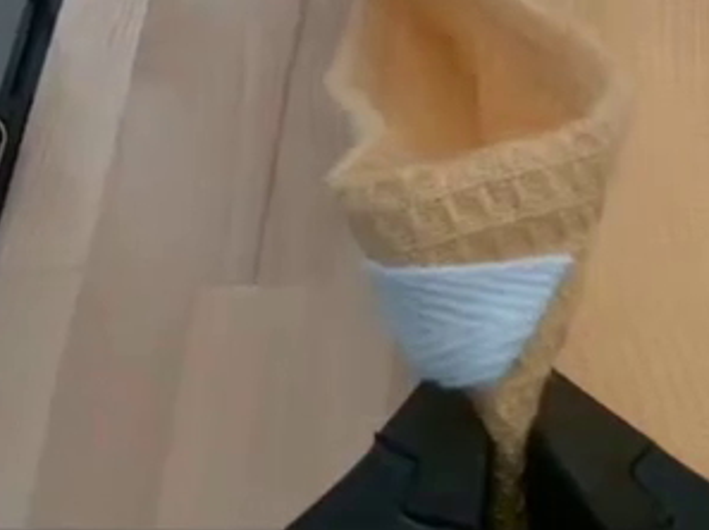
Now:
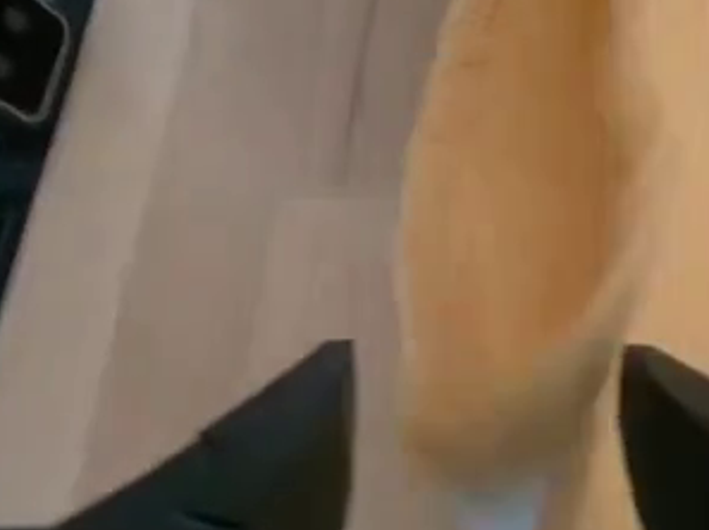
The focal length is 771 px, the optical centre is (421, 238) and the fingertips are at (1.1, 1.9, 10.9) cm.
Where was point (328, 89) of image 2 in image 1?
[244, 181]
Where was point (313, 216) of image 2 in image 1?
[231, 306]
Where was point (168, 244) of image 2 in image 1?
[97, 337]
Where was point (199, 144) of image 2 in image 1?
[126, 238]
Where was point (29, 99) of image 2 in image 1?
out of view
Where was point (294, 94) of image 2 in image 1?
[214, 186]
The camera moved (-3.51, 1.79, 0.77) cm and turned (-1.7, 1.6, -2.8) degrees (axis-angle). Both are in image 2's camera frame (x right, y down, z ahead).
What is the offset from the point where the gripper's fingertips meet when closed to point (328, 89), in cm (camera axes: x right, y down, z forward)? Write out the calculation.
Same point in image 1: (244, 181)
Lens distortion: small
Corrected for the turn = (244, 181) rotated by (1.7, -1.6, 2.8) degrees = (224, 148)
Disparity in x = 224 - 328 = -104 px
Pixels from centre = 224 - 421 = -197 px
Depth = (focal length * move right - pixels from centre * move ahead) / disparity = (771 * (-3.51) - (-197) * 0.77) / (-104) = (-2706.21 - (-151.69)) / (-104) = -2554.52 / (-104) = 24.6 cm
Right of the camera = (x - centre x) * depth / focal length = (328 - 421) * 24.6 / 771 = -3.0 cm
Down from the camera = (y - centre y) * depth / focal length = (89 - 238) * 24.6 / 771 = -4.8 cm
From the fingertips = (right, down, depth) - fingertips = (-3.0, -4.8, 24.6) - (1.1, 1.9, 10.9) = (-4.1, -6.7, 13.7) cm
Between the fingers? no
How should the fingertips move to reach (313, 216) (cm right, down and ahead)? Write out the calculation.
Same point in image 1: (231, 306)
Lens distortion: small
Corrected for the turn = (231, 306) rotated by (1.7, -1.6, 2.8) degrees = (206, 273)
Disparity in x = 206 - 313 = -107 px
Pixels from centre = 206 - 421 = -215 px
Depth = (focal length * move right - pixels from centre * move ahead) / disparity = (771 * (-3.51) - (-215) * 0.77) / (-107) = (-2706.21 - (-165.55)) / (-107) = -2540.66 / (-107) = 23.7 cm
Right of the camera = (x - centre x) * depth / focal length = (313 - 421) * 23.7 / 771 = -3.3 cm
Down from the camera = (y - centre y) * depth / focal length = (216 - 238) * 23.7 / 771 = -0.7 cm
From the fingertips = (right, down, depth) - fingertips = (-3.3, -0.7, 23.7) - (1.1, 1.9, 10.9) = (-4.4, -2.6, 12.8) cm
Between the fingers? no
